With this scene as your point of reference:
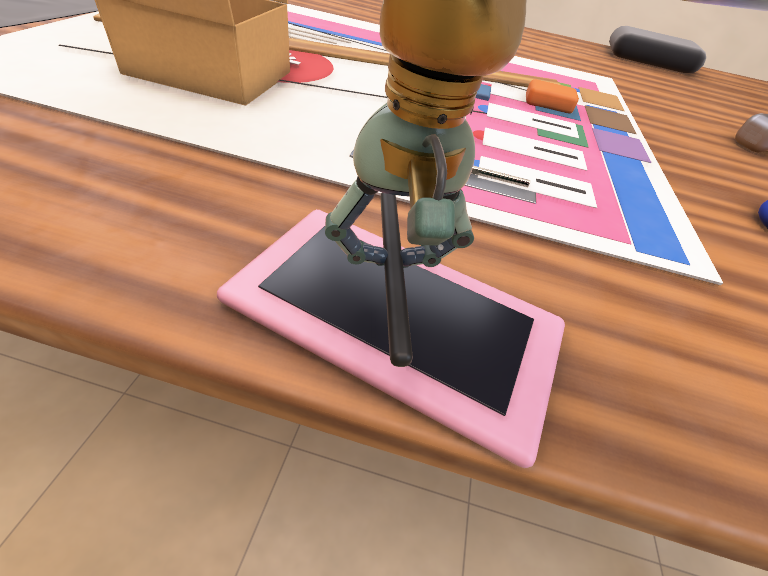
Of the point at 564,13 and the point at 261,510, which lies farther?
the point at 564,13

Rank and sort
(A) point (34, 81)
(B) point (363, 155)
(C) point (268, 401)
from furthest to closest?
(A) point (34, 81) > (C) point (268, 401) > (B) point (363, 155)

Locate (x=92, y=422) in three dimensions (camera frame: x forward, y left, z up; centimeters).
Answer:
(89.9, 69.9, -32.2)

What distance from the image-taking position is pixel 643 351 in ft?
0.990

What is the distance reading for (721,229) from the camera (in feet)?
1.475

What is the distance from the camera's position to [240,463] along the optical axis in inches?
34.73

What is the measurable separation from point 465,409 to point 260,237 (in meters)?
0.223

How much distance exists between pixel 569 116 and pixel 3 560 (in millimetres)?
1307

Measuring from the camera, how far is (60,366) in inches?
38.55

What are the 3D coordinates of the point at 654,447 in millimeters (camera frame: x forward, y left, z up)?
(247, -178, -105)

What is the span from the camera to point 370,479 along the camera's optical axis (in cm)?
89.7

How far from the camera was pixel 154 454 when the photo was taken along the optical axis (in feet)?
2.856

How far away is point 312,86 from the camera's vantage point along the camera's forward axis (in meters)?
0.560

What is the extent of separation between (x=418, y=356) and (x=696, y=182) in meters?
0.538

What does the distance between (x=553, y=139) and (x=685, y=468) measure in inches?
17.91

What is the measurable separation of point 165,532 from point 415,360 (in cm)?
84.4

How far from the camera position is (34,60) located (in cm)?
49.3

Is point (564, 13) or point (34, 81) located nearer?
point (34, 81)

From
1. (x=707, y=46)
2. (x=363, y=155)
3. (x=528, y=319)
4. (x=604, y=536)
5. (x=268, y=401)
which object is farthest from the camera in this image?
(x=707, y=46)

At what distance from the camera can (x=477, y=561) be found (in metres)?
0.815

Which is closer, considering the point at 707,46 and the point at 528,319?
the point at 528,319

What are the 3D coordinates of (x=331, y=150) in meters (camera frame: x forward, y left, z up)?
(0.440, 0.062, 0.161)

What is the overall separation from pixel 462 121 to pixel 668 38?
1188 mm
